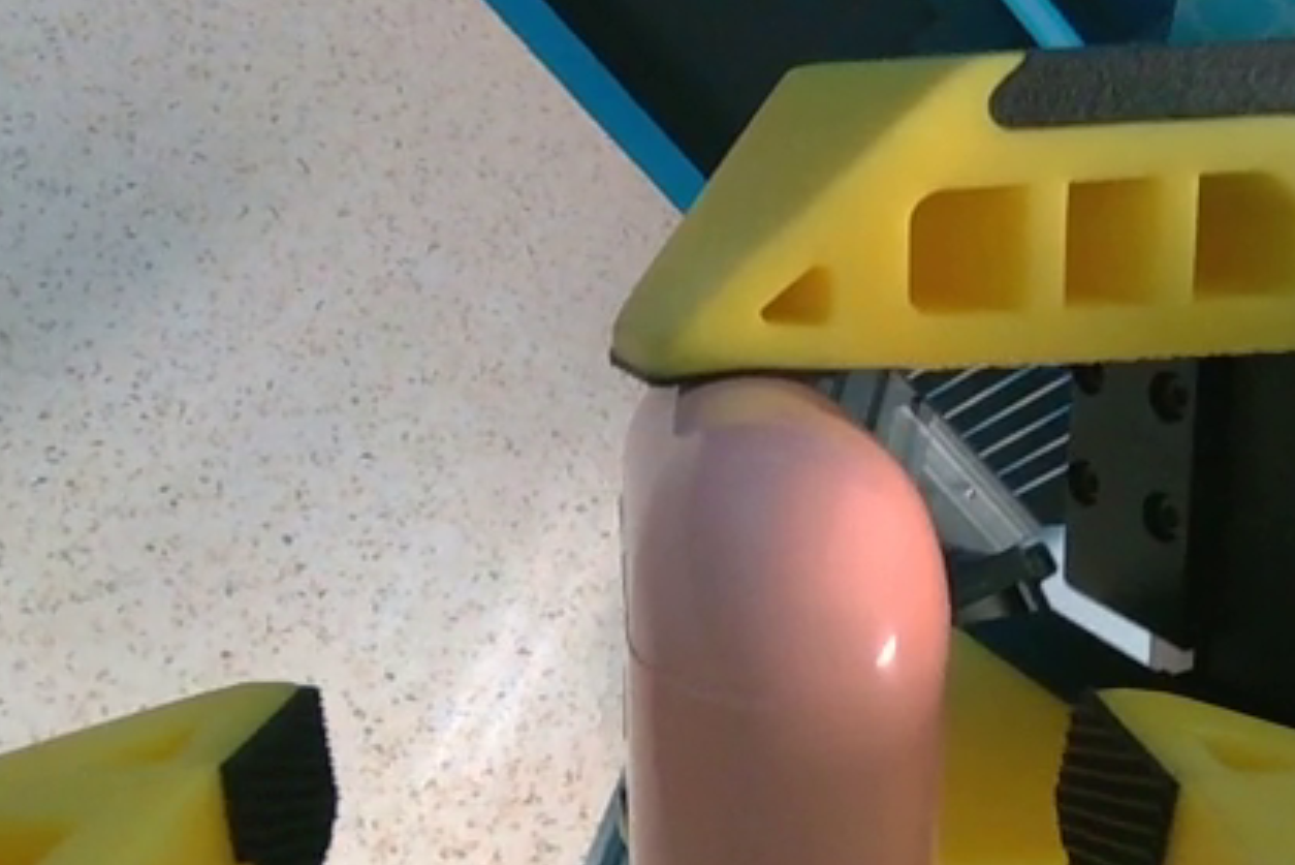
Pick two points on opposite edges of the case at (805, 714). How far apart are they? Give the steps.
Actual span ≈ 2.0 cm
Edges: (626, 718), (941, 711)
Span in the image = sqrt((941 - 626)^2 + (718 - 711)^2) = 315 px
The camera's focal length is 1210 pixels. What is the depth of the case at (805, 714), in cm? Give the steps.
Distance = focal length * actual span / span in the image = 1210 * 2.0 / 315 = 7.7 cm
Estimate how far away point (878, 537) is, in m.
0.075
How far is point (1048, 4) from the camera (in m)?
0.643
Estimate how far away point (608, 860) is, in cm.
42.6
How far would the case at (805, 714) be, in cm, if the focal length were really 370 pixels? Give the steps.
Distance = focal length * actual span / span in the image = 370 * 2.0 / 315 = 2.3 cm
